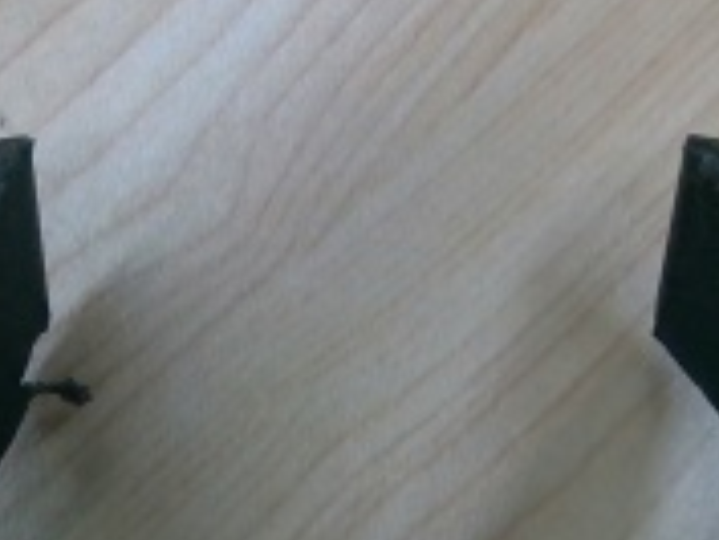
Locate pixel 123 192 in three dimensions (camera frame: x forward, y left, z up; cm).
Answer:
(11.2, 3.1, 1.0)

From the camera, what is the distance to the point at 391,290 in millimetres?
110

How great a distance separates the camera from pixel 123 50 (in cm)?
11.9

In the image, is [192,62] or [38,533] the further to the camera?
[192,62]

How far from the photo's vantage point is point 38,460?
10.0 centimetres

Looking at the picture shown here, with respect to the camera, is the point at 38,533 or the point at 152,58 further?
the point at 152,58

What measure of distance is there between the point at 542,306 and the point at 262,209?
0.121 ft

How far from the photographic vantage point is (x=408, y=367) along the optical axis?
10.7cm

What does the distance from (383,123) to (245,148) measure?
0.019 metres

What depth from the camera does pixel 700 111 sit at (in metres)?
0.122

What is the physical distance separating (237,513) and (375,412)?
0.020m

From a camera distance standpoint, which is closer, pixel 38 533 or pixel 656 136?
pixel 38 533

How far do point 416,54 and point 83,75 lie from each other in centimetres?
4.6

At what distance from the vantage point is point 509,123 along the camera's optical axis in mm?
119

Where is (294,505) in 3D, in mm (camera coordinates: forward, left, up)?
(101, 8, -26)

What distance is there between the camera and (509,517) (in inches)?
4.03

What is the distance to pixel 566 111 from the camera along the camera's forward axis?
0.395 feet

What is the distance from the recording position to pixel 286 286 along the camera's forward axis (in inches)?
4.30

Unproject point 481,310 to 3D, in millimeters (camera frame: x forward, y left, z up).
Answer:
(110, -15, -5)
